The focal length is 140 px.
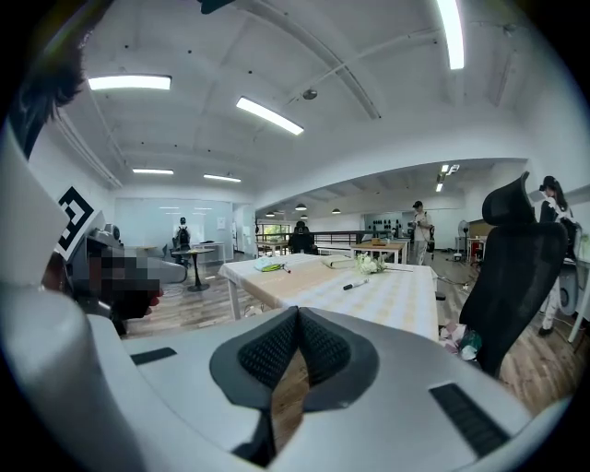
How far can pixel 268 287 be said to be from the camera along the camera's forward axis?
0.589 metres

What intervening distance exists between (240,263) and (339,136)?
3770 millimetres

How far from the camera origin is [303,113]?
263.5 centimetres

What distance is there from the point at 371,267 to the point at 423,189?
5605mm

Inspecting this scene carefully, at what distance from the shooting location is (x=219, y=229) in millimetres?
4990

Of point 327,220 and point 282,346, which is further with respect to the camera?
point 327,220

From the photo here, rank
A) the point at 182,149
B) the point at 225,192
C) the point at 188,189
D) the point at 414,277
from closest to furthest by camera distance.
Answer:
the point at 414,277, the point at 182,149, the point at 188,189, the point at 225,192

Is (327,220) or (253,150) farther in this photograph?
(327,220)

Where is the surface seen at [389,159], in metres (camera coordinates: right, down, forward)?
(1.882, -1.662, 2.333)

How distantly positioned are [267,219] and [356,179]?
165.65 inches

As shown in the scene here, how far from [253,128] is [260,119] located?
409mm

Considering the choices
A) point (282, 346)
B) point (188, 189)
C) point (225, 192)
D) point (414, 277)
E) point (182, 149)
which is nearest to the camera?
point (282, 346)

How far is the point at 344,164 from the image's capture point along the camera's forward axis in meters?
3.079

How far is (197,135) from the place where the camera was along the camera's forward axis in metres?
2.888

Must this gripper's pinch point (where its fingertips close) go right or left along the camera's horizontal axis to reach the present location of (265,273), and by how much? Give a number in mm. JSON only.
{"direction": "left", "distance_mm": 186}

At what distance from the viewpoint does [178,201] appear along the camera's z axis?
12.508 feet

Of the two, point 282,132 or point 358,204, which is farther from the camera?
point 358,204

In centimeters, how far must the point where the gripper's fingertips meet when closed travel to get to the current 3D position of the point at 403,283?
64.7

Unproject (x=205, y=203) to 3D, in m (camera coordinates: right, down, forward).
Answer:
(-3.460, -1.379, 4.515)

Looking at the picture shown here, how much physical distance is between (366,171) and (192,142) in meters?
4.991

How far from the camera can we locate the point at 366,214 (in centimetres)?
532.3

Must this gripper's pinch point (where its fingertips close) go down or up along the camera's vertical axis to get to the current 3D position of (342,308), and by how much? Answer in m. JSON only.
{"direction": "down", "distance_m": 0.154}

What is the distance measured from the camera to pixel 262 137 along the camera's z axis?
3.488 metres

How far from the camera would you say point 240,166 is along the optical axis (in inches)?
190.15

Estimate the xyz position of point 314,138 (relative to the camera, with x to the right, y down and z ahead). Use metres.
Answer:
(0.479, -2.946, 3.490)

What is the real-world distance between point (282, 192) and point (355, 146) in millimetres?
2795

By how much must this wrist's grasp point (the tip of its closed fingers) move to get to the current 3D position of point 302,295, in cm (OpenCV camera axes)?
(2.4, 15.2, 39.0)
